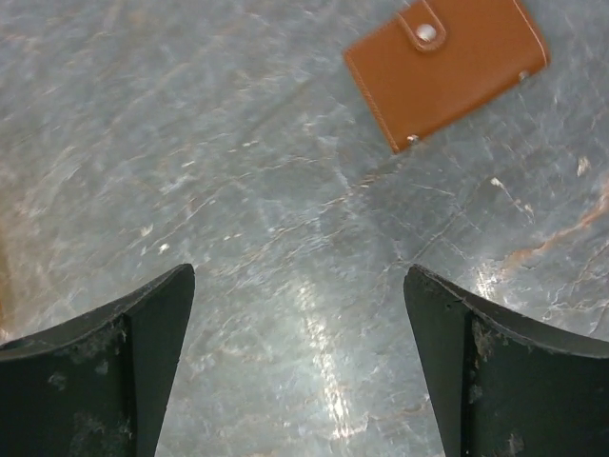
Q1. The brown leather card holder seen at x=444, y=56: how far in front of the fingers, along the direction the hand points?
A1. About 0.150 m

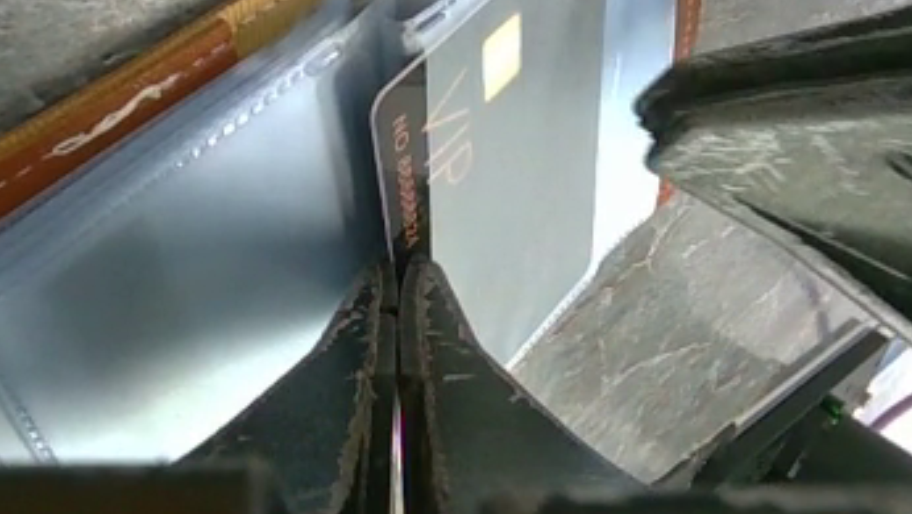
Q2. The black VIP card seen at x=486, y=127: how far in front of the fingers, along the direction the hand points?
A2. About 0.018 m

